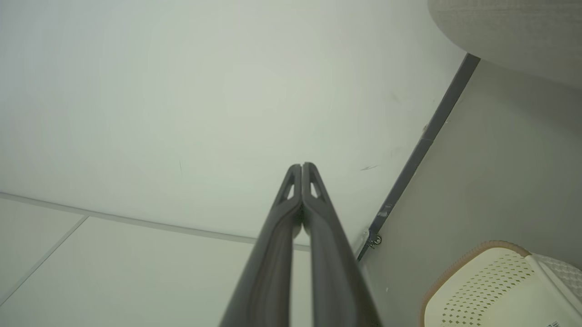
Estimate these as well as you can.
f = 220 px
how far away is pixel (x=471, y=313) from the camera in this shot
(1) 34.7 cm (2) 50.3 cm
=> 2
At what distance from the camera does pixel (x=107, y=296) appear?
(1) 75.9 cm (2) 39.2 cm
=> 1
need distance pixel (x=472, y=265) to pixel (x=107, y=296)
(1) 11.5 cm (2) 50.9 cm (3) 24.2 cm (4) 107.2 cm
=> 4
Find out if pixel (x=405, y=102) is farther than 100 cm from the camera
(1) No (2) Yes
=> 1
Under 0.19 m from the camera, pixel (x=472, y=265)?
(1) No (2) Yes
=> 1
